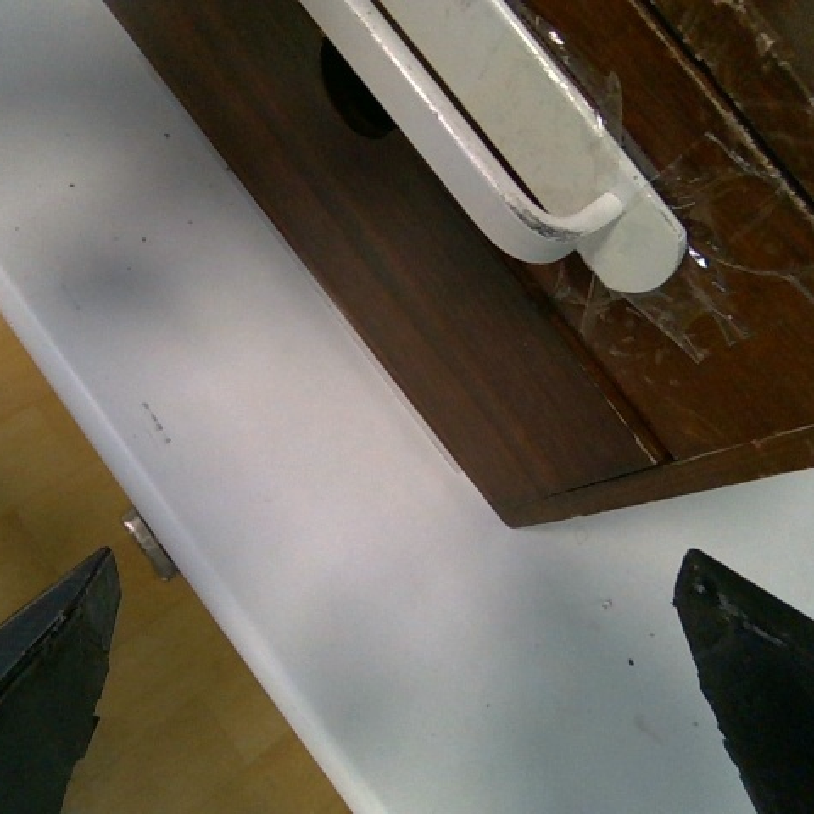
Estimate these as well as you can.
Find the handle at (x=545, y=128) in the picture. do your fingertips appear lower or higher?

lower

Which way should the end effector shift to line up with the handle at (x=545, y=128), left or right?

right

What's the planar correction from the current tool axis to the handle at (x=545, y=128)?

right by 49 mm / up by 47 mm

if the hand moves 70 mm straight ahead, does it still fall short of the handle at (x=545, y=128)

yep

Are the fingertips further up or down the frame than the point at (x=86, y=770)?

up

